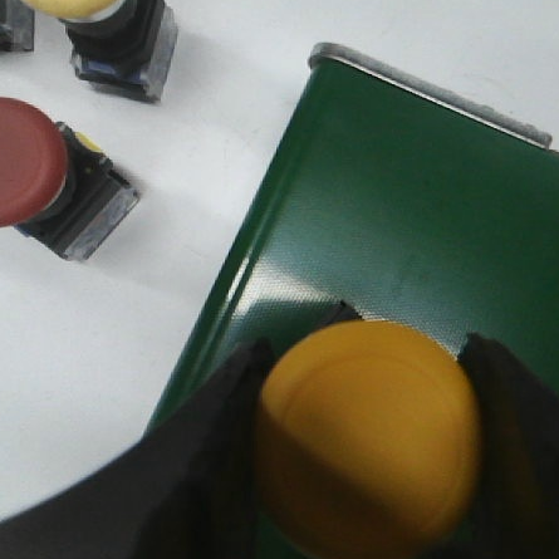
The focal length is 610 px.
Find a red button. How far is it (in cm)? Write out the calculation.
Position in the image: (14, 157)
Opposite edges: (13, 99), (13, 224)
Size in pixels = 224 − 99 = 125 px
True size ≈ 3.6 cm
Distance = focal length × true size / size in pixels = 610 × 3.6 / 125 = 17.6 cm
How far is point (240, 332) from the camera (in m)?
0.180
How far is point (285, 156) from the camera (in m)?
0.191
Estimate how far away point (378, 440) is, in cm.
10.1
